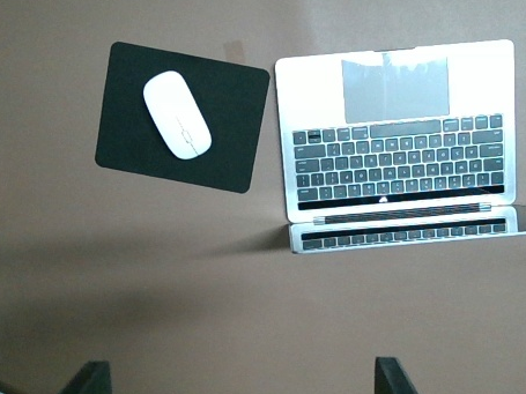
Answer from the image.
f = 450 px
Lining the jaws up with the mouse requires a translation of 115 mm to the left and 142 mm up.
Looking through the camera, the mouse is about 556 mm away.
